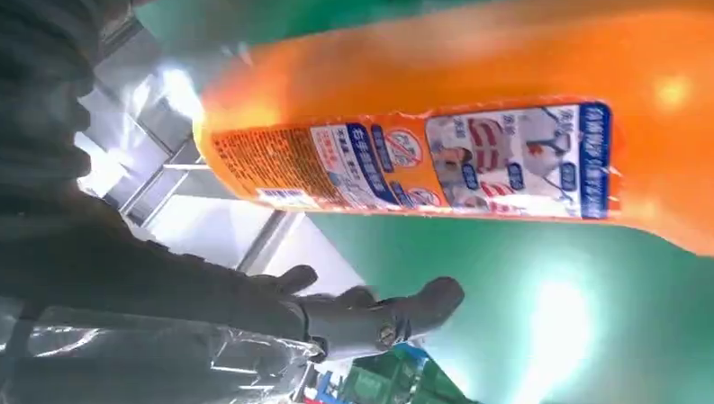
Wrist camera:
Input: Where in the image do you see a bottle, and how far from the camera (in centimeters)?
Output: [479, 135], 11.7 centimetres
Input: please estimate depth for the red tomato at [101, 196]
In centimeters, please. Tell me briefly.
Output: I can't find the red tomato in this picture.
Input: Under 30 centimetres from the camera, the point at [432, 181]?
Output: Yep
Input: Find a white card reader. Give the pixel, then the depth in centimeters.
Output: I'd need a view that shows the white card reader, and this one doesn't.
